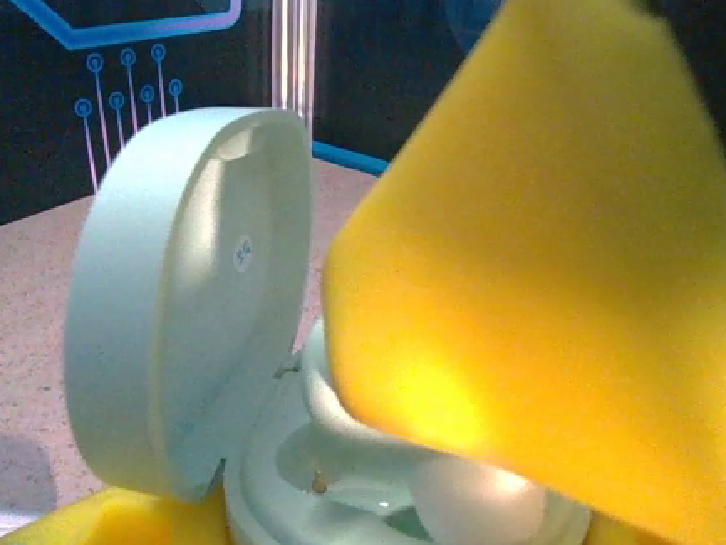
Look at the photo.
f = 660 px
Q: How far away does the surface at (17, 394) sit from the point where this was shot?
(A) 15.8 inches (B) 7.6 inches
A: (A)
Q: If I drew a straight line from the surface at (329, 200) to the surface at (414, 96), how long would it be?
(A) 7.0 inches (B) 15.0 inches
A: (A)
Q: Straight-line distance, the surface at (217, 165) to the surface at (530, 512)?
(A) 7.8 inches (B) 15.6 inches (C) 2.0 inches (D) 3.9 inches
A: (C)
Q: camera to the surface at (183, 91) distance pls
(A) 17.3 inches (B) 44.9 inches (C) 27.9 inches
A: (C)
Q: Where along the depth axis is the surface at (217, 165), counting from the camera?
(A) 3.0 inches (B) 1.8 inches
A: (A)
